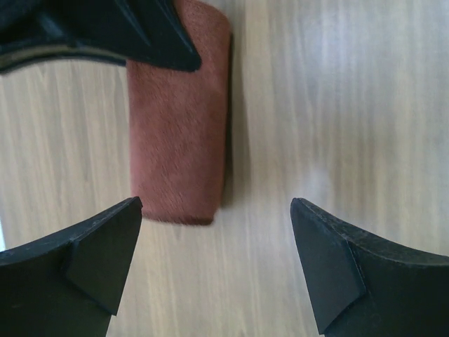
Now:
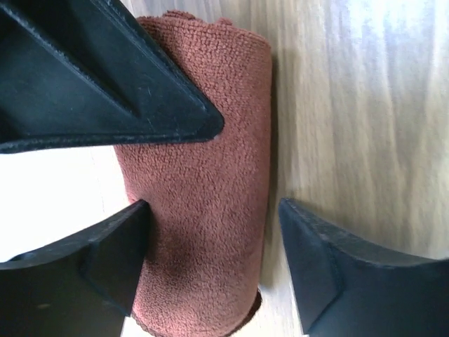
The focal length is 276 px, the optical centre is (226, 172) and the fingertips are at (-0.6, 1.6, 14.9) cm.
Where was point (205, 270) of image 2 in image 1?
[180, 173]
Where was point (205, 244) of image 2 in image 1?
[182, 156]
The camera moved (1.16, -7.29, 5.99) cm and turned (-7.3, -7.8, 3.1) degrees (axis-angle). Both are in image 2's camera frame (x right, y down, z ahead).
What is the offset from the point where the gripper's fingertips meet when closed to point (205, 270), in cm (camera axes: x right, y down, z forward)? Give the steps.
In image 1: (180, 173)
Lens distortion: small
Corrected for the turn = (180, 173) rotated by (7.3, 7.8, -3.1) degrees = (217, 139)
Parallax in y = 139 - 270 = -131 px
Pixels from centre = 139 - 172 = -33 px
Depth = (focal length * move down - pixels from centre * move ahead) / parallax = (276 * (-7.29) - (-33) * 5.99) / (-131) = (-2012.04 - (-197.67)) / (-131) = -1814.37 / (-131) = 13.9 cm
Right of the camera = (x - centre x) * depth / focal length = (205 - 226) * 13.9 / 276 = -1.1 cm
Down from the camera = (y - centre y) * depth / focal length = (270 - 172) * 13.9 / 276 = 4.9 cm
From the fingertips = (right, down, depth) - fingertips = (-1.1, 4.9, 13.9) - (-0.6, 1.6, 14.9) = (-0.5, 3.3, -1.0) cm
Between the fingers? maybe
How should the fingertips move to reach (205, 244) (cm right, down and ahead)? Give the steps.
In image 1: (182, 156)
Lens distortion: small
Corrected for the turn = (182, 156) rotated by (7.3, 7.8, -3.1) degrees = (218, 122)
Parallax in y = 122 - 244 = -122 px
Pixels from centre = 122 - 172 = -50 px
Depth = (focal length * move down - pixels from centre * move ahead) / parallax = (276 * (-7.29) - (-50) * 5.99) / (-122) = (-2012.04 - (-299.5)) / (-122) = -1712.54 / (-122) = 14.0 cm
Right of the camera = (x - centre x) * depth / focal length = (205 - 226) * 14.0 / 276 = -1.1 cm
Down from the camera = (y - centre y) * depth / focal length = (244 - 172) * 14.0 / 276 = 3.7 cm
From the fingertips = (right, down, depth) - fingertips = (-1.1, 3.7, 14.0) - (-0.6, 1.6, 14.9) = (-0.5, 2.1, -0.9) cm
Between the fingers? yes
